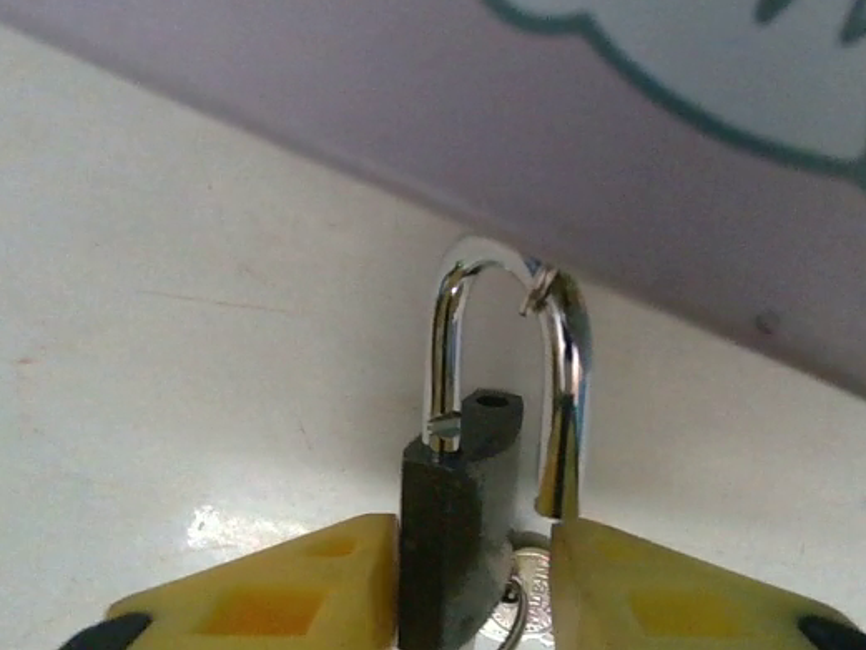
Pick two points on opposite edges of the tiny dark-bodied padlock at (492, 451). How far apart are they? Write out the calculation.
Physical size ~ 2.2 cm
Edges: (409, 445), (580, 459)
Size in pixels = sqrt((580 - 409)**2 + (459 - 445)**2) = 172 px
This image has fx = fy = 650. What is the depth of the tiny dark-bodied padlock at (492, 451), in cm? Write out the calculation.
Depth = focal length * physical size / size in pixels = 650 * 2.2 / 172 = 8.3 cm
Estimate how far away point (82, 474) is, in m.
0.120
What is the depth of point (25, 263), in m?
0.114
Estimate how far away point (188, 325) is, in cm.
11.4
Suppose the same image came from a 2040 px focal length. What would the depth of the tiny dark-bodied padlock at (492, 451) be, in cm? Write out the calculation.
Depth = focal length * physical size / size in pixels = 2040 * 2.2 / 172 = 26.1 cm
